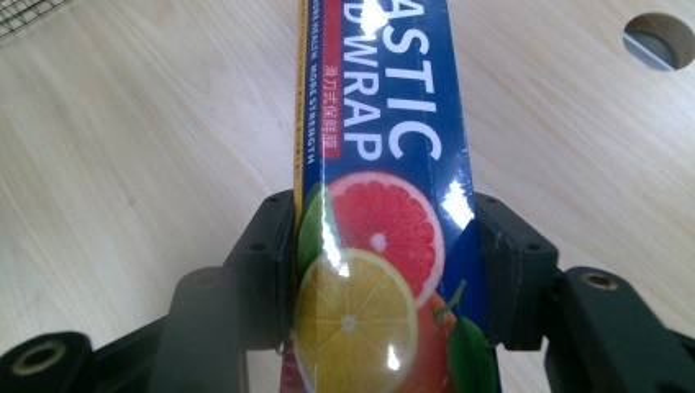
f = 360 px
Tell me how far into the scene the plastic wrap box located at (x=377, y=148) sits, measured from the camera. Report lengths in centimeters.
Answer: It's 7.8 cm away.
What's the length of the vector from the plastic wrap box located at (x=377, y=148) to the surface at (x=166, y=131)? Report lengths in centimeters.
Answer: It comes to 22.3 cm.
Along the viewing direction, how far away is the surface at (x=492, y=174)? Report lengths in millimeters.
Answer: The surface at (x=492, y=174) sits about 230 mm away.
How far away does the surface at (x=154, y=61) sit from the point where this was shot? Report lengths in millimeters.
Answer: Roughly 269 mm from the viewpoint.
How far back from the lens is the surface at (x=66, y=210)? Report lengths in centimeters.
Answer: Roughly 24.1 cm.
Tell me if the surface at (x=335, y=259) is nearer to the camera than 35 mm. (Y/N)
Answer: N.
